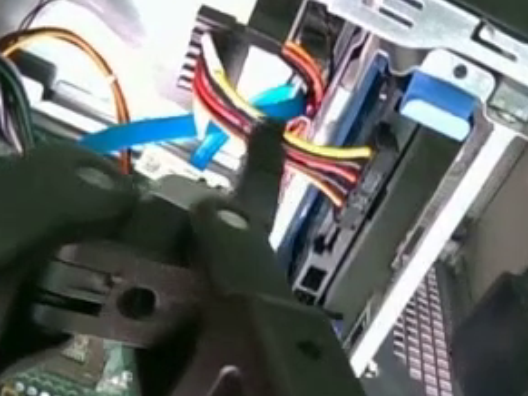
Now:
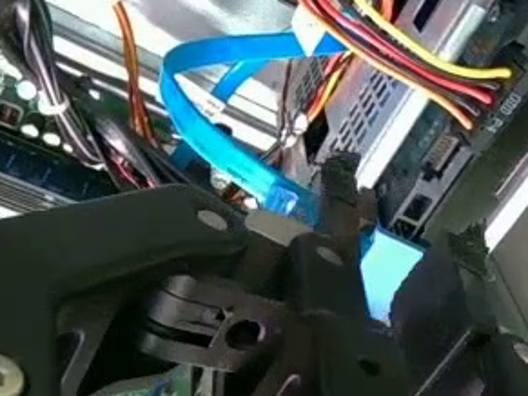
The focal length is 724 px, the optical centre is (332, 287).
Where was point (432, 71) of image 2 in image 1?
[301, 153]
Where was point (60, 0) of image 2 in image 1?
[72, 79]
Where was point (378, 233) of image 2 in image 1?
hidden
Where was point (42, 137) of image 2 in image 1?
hidden
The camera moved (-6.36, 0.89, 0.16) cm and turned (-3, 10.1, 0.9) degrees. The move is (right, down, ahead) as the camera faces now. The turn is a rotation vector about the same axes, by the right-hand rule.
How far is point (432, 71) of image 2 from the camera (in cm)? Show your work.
Same point in image 1: (301, 153)
Lens distortion: small
Without the rotation = (301, 153) rotated by (3, -10.1, -0.9) degrees = (167, 111)
Parallax in x = 167 - 432 = -265 px
Pixels from centre = 167 - 332 = -165 px
Depth = (focal length · move right - pixels from centre · move ahead) / parallax = (724 · (-6.36) - (-165) · 0.16) / (-265) = (-4604.64 - (-26.4)) / (-265) = -4578.24 / (-265) = 17.3 cm
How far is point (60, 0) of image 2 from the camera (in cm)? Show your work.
Same point in image 1: (72, 79)
Lens distortion: small
Without the rotation = (72, 79) rotated by (3, -10.1, -0.9) degrees = (-94, 23)
Parallax in x = -94 - 60 = -154 px
Pixels from centre = -94 - 332 = -426 px
Depth = (focal length · move right - pixels from centre · move ahead) / parallax = (724 · (-6.36) - (-426) · 0.16) / (-154) = (-4604.64 - (-68.16)) / (-154) = -4536.48 / (-154) = 29.5 cm
